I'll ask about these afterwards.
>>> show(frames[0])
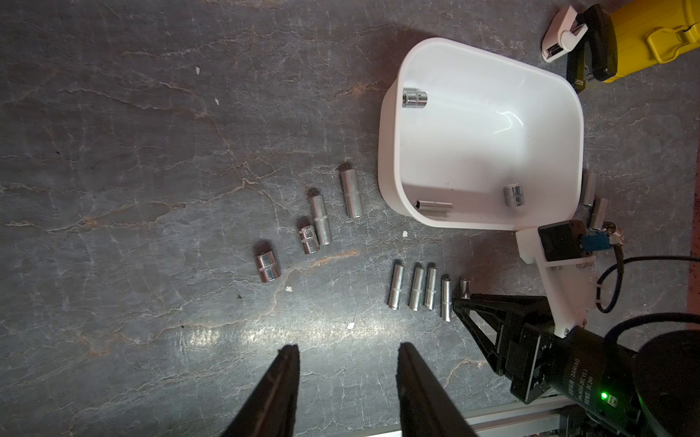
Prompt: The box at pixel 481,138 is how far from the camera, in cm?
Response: 32.0

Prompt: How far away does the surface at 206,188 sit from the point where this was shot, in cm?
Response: 22.8

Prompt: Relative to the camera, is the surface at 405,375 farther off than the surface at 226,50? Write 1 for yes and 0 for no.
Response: 0

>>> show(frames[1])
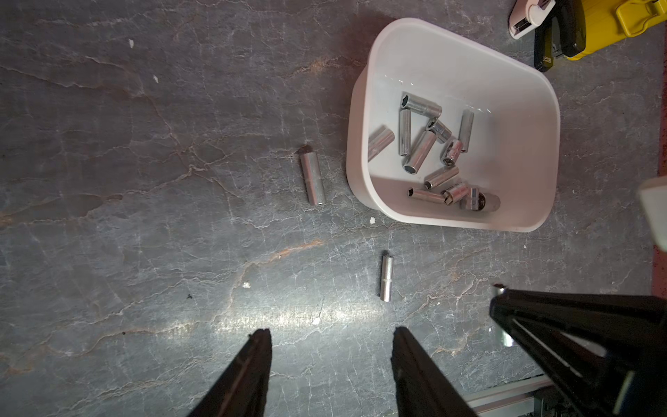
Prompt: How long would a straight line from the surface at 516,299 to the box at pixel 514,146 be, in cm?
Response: 21.2

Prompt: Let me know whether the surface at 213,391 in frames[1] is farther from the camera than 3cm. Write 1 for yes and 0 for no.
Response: 1

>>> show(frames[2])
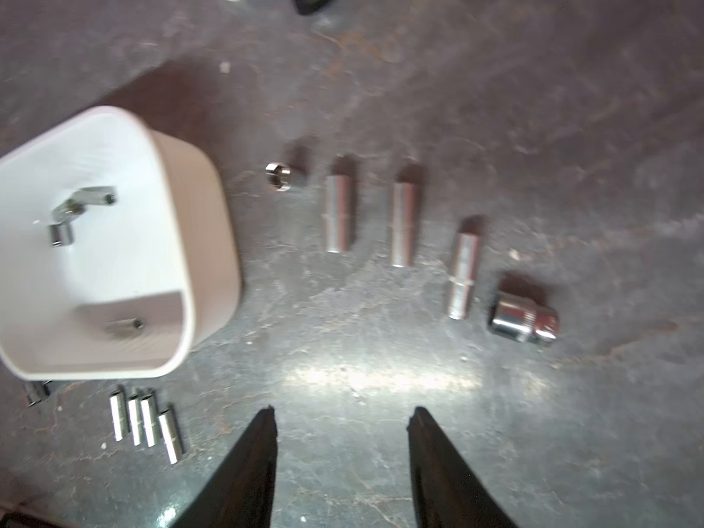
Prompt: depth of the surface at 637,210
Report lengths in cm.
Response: 15.9

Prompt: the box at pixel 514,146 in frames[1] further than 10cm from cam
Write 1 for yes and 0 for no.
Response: 1

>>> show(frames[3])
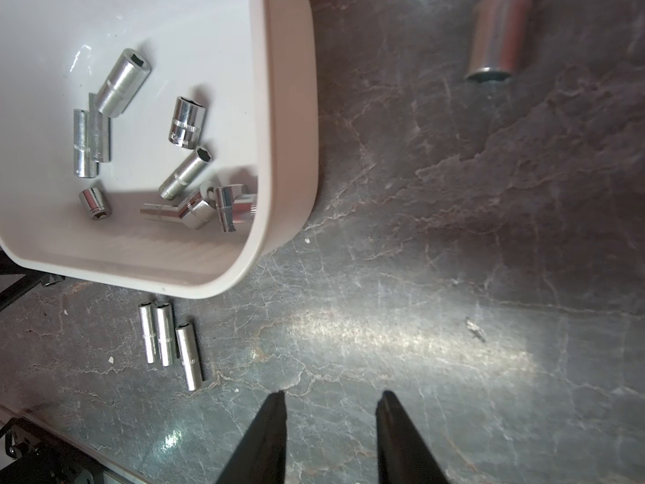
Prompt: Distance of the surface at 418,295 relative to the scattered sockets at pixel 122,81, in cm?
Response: 24.0

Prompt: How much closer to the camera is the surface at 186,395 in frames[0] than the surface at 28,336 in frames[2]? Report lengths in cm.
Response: 3.8

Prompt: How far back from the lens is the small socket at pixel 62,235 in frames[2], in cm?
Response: 28.3

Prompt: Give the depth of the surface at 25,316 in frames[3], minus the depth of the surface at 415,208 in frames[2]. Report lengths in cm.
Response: 18.8

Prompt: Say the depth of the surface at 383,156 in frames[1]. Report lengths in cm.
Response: 26.2

